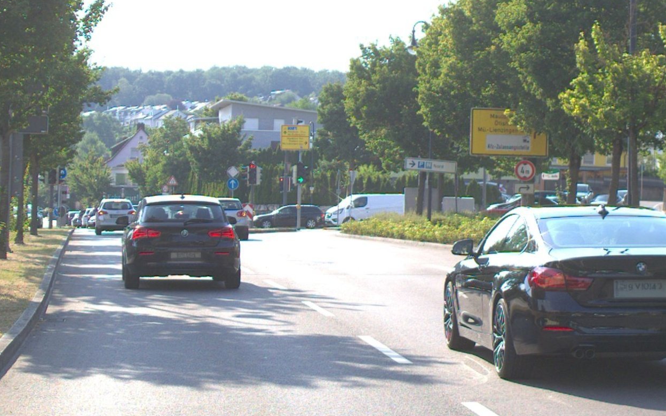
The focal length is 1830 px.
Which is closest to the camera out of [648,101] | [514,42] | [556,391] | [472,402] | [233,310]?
[472,402]

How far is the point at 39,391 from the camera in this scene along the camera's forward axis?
44.6 ft

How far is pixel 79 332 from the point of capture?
762 inches

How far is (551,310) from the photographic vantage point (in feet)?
44.0

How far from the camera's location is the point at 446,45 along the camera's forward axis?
5615 cm

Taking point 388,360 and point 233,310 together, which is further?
point 233,310

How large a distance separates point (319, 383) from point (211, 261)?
12516mm

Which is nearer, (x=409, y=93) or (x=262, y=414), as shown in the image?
(x=262, y=414)

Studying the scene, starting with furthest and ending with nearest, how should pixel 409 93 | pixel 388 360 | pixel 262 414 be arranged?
1. pixel 409 93
2. pixel 388 360
3. pixel 262 414

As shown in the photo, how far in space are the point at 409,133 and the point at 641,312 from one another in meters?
52.4

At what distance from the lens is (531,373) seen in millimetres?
14041

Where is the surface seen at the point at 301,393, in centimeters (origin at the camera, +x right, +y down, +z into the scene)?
(-24, 141, 1396)

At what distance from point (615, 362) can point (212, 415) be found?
3149 millimetres

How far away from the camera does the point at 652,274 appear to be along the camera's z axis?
44.3 ft

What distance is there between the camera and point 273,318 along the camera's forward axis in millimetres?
21466

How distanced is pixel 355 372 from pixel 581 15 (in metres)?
21.2

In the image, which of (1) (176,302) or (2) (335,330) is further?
(1) (176,302)

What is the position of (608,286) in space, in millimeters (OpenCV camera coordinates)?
(2009, 567, 13409)

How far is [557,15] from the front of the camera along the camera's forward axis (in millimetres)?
35784

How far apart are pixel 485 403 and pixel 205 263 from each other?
1429 cm

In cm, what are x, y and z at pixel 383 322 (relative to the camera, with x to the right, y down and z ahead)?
(58, 131, 2102)

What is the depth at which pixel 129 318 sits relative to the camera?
69.5ft

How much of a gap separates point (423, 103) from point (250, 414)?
179ft
